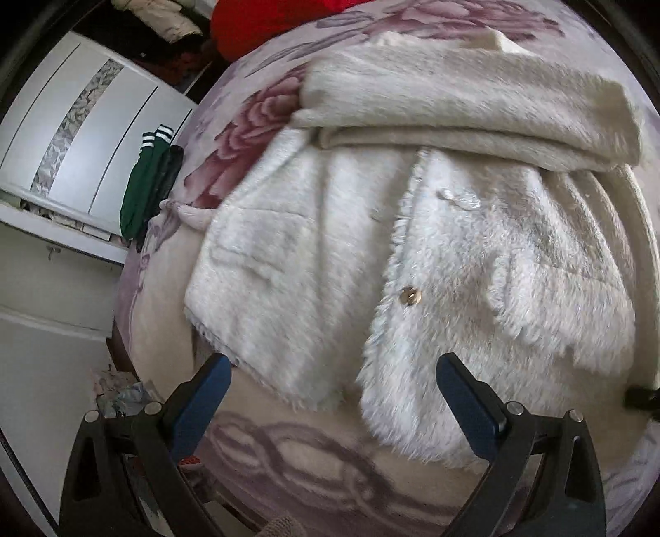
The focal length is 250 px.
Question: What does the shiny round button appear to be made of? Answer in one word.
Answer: Metal

Question: Which is at less depth: the gold button at <410, 294> or the white fluffy coat at <314, 264>?
Answer: the gold button

Question: I need to know: is the floral blanket at <314, 454> nearer the camera than the surface at <338, 134> is? Yes or no?
Answer: yes

Question: Depth check: which is nearer the camera, the surface at <272, 72> or the sleeve at <473, 98>?
Answer: the sleeve at <473, 98>

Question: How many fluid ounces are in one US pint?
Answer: 16 fluid ounces

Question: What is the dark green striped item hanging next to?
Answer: It is hanging next to the white panel with a patterned grey strip.

Question: Using depth, how far is the white fluffy coat at <314, 264> from the floral blanket at <314, 454>?
Answer: 0.18m

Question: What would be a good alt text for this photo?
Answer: A robot gripper hovers over a fluffy cream jacket laid out on a flowery bedspread.

